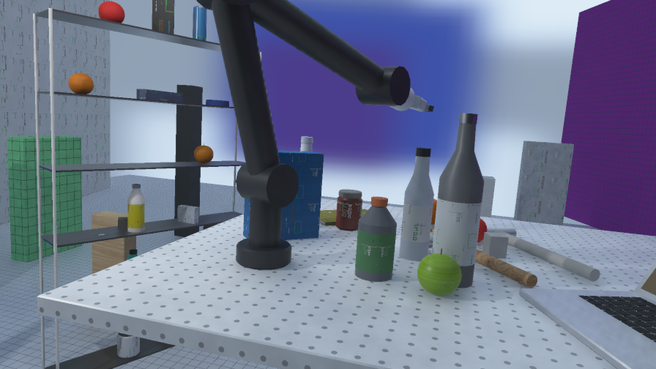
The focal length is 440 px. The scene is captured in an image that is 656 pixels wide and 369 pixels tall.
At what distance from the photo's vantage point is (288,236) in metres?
1.00

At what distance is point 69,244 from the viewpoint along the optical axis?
1471mm

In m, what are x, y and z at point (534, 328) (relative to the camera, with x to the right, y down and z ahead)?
(0.294, 0.205, 0.627)

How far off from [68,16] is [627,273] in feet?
5.57

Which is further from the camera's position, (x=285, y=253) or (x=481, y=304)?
(x=285, y=253)

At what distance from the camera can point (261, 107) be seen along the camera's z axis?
0.75 m

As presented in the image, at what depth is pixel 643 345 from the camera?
1.871 feet

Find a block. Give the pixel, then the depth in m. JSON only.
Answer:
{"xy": [495, 244], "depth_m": 0.964}

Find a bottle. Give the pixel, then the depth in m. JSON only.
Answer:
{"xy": [375, 242], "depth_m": 0.762}

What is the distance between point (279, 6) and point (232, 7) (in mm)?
82

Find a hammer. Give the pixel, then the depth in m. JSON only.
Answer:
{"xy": [548, 255], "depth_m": 0.951}

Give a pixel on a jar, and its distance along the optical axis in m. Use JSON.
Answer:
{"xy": [348, 209], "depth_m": 1.114}

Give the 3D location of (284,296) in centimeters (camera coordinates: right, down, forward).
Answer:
(-6.7, 17.3, 68.0)

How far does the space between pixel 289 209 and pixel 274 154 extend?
0.24m

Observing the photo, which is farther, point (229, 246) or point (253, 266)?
point (229, 246)

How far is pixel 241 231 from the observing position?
104.9cm

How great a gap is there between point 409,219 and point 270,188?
305 mm

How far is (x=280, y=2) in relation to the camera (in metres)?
0.73

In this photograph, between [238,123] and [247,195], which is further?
[247,195]

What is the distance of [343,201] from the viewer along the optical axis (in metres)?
1.11

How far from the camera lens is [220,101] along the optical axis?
1862 mm
